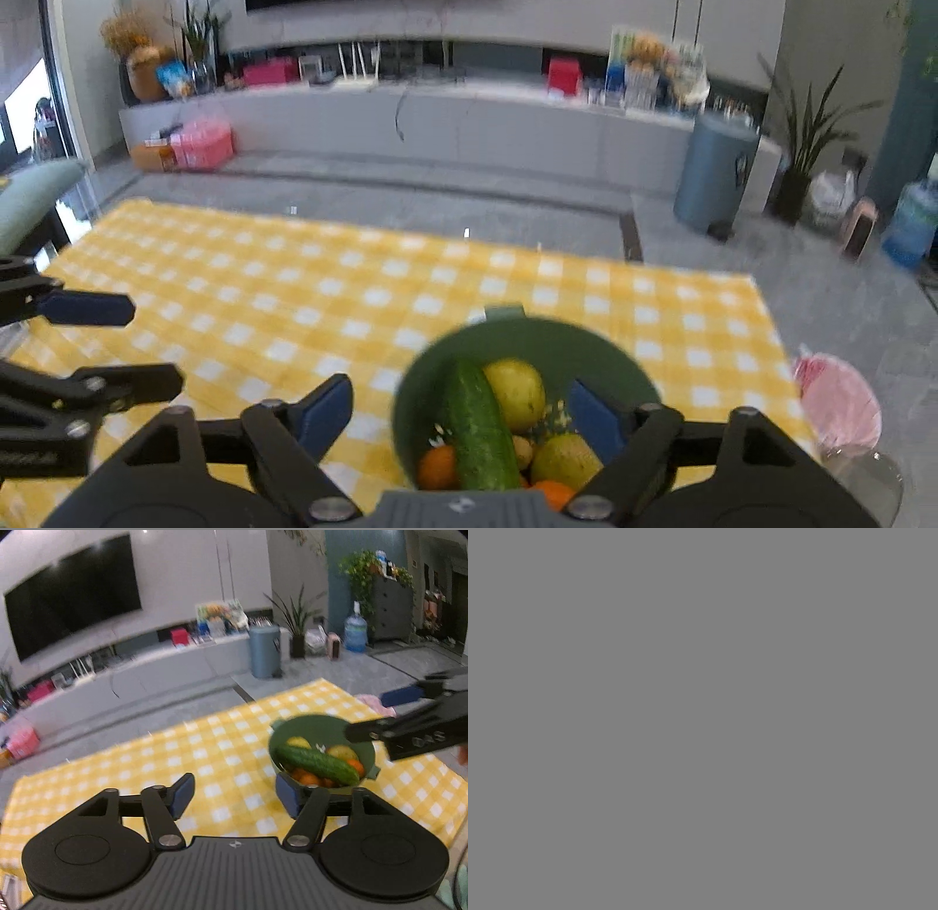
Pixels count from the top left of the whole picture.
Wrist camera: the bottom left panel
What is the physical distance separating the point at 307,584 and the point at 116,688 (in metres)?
2.083

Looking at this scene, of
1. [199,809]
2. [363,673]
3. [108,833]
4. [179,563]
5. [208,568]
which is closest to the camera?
[108,833]

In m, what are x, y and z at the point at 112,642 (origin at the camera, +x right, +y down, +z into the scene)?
(-1.010, -0.689, 1.511)

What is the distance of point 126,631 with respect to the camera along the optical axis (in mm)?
1510

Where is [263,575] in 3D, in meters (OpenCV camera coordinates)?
(0.269, -1.388, 1.654)

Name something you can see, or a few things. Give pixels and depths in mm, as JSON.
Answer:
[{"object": "yellow checked cloth", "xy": [204, 746], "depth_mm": 503}]

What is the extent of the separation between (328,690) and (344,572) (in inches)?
88.19

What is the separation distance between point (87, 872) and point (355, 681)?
1.848 metres

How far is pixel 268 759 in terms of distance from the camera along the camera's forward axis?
1.464ft

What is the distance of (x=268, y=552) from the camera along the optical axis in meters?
1.551

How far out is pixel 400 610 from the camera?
2039mm

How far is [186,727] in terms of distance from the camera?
573 millimetres

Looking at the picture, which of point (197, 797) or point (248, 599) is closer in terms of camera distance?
point (197, 797)

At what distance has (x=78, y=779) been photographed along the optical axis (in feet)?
1.454

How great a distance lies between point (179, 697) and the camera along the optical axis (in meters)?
1.594

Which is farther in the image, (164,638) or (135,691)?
(164,638)

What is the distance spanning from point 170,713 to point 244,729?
1028 millimetres

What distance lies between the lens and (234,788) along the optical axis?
1.297ft
